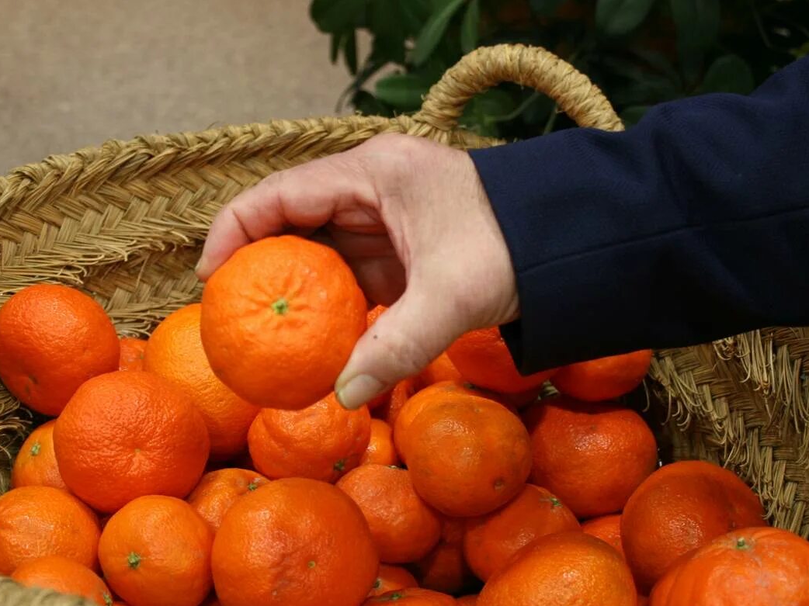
(1) Next: depth of the basket handle located at (515,72) minus depth of point (376,262). Tell me briefly.
Solution: Close to 9.9 centimeters.
(2) how far point (642,182) from the basket handle located at (515,72)
Answer in a sentence.
Solution: It's about 21.0 centimeters.
(3) At what distance from the camera does point (642,182) appear? Tell me briefly.
Solution: Approximately 50.2 centimeters.
(4) What distance is point (547,353) from the camera at? Answer in a sentence.
Solution: Its depth is about 52.0 centimeters.
